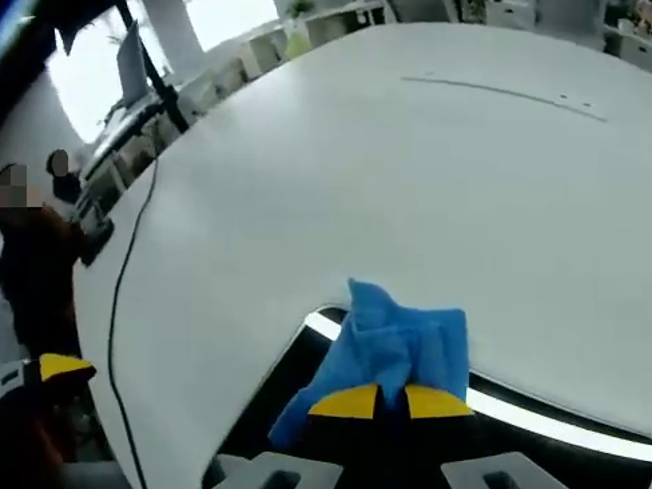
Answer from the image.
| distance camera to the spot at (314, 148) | 29 centimeters |
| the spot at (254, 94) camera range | 54 centimeters |
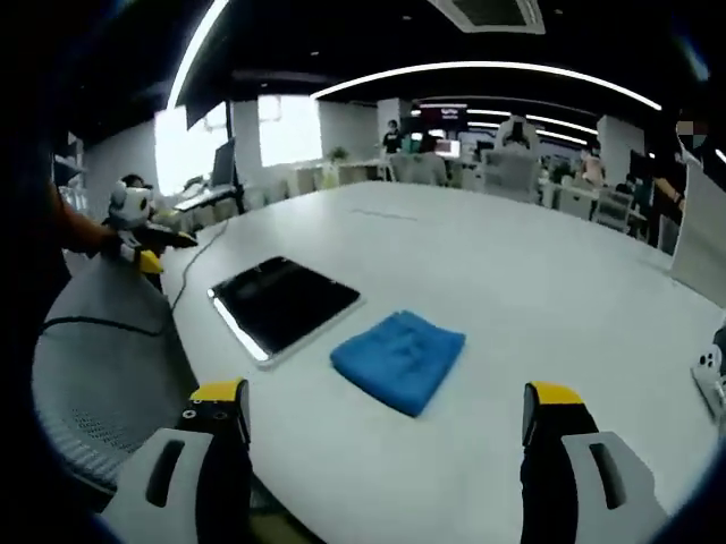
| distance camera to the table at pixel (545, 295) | 30 centimeters |
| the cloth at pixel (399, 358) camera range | 21 centimeters |
